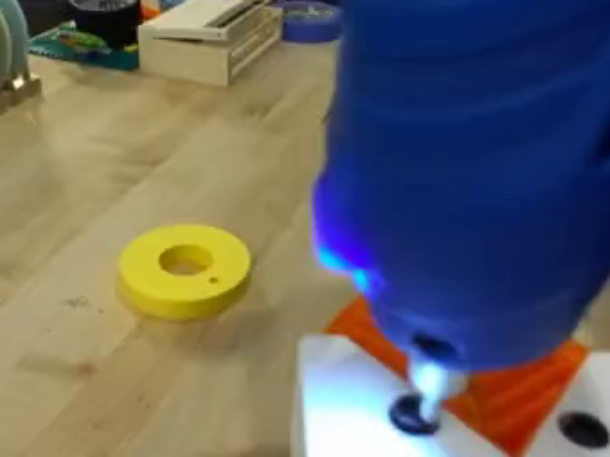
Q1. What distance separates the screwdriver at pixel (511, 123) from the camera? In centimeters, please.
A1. about 9.1 centimeters

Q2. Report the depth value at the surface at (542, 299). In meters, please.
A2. about 0.109 meters

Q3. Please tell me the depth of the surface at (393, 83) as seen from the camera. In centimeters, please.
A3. about 9.6 centimeters

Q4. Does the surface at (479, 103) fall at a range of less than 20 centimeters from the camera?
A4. yes

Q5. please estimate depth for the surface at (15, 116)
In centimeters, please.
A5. about 65.7 centimeters

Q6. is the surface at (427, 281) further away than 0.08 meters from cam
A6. yes

